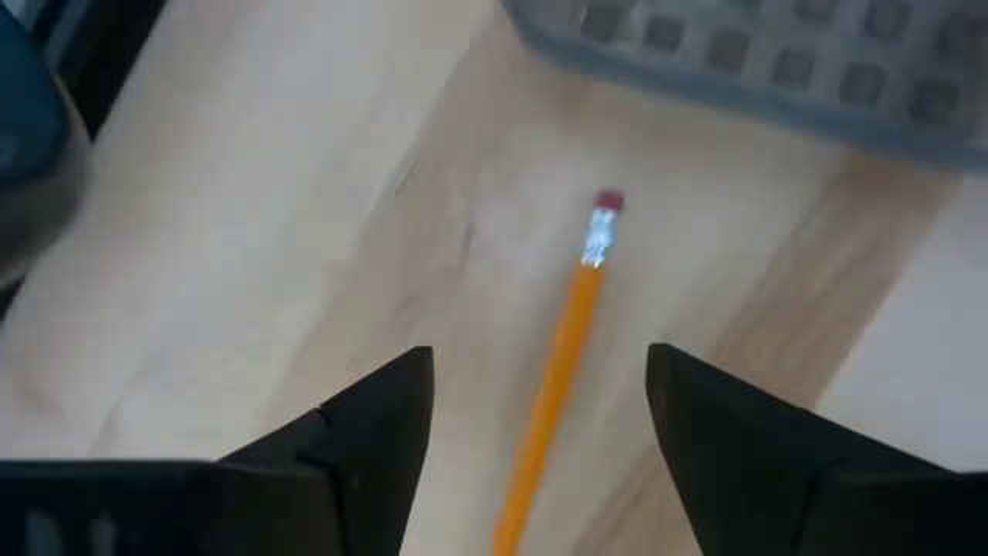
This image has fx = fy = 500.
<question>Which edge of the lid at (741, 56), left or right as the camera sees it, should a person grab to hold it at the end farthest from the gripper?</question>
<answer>Right</answer>
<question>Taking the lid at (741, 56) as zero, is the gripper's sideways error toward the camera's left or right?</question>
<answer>Left</answer>
